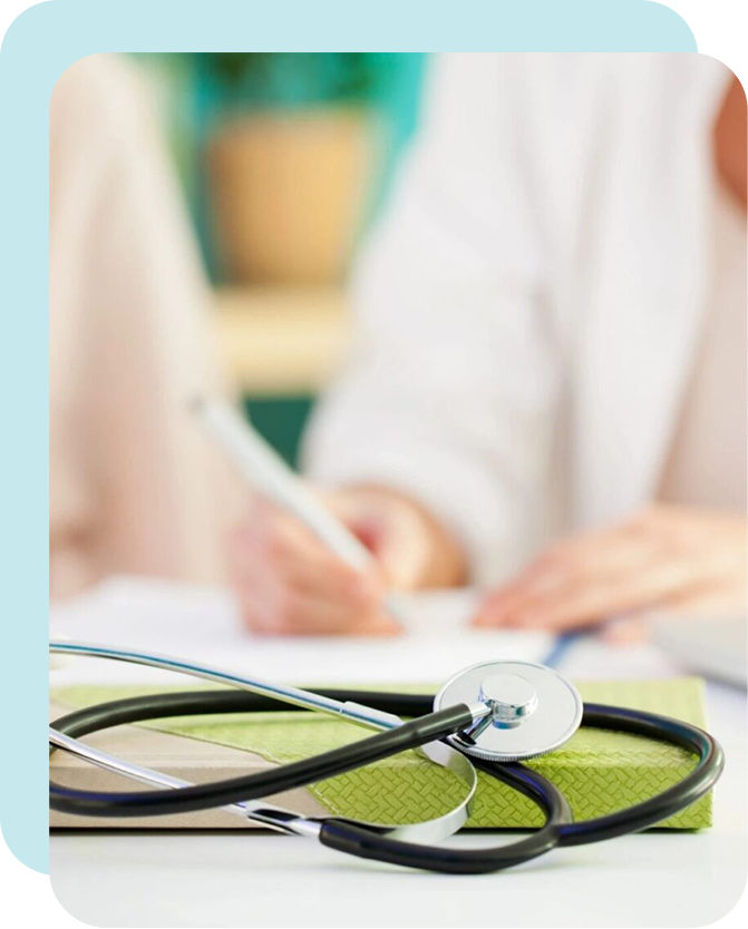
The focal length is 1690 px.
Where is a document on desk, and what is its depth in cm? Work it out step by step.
Pixel: (273, 657)
Edge pixels: (50, 626), (545, 648)
Size in the image = √((545 − 50)² + (648 − 626)²) = 495 px
Real size ≈ 24.9 cm
Distance from the camera = focal length × real size ÷ size in the image = 1690 × 24.9 ÷ 495 = 85.0 cm
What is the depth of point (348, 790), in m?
0.524
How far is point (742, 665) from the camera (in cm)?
70.3
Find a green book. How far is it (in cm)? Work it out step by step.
Pixel: (437, 789)
Edge pixels: (54, 695), (691, 766)
Size in the image = √((691 − 54)² + (766 − 695)²) = 641 px
Real size ≈ 19.9 cm
Distance from the camera = focal length × real size ÷ size in the image = 1690 × 19.9 ÷ 641 = 52.5 cm
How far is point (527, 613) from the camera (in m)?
0.877
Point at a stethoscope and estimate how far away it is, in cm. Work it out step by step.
Pixel: (434, 724)
Edge pixels: (49, 741), (718, 769)
Size in the image = √((718 − 49)² + (769 − 741)²) = 670 px
Real size ≈ 20.6 cm
Distance from the camera = focal length × real size ÷ size in the image = 1690 × 20.6 ÷ 670 = 52.0 cm
